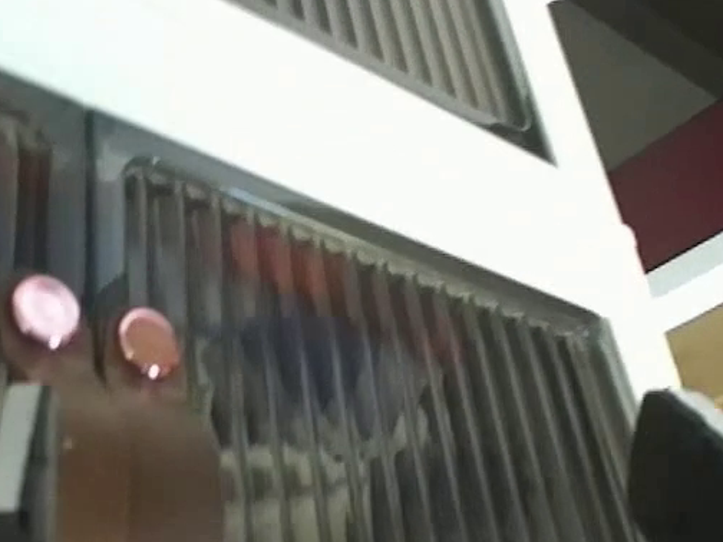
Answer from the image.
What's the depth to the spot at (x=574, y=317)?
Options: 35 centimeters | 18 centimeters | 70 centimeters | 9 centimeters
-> 35 centimeters
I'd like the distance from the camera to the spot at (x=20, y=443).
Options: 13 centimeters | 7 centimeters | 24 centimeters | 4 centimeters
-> 13 centimeters
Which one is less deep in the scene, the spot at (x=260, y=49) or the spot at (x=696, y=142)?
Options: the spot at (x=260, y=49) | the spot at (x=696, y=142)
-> the spot at (x=260, y=49)
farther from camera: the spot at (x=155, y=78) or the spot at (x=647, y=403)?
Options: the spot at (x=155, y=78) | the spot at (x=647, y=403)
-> the spot at (x=155, y=78)
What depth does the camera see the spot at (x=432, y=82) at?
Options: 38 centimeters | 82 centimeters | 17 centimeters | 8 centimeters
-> 38 centimeters
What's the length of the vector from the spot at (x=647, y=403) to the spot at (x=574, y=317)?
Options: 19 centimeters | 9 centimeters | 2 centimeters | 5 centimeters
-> 19 centimeters
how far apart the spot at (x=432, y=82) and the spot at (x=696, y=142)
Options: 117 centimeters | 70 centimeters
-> 70 centimeters
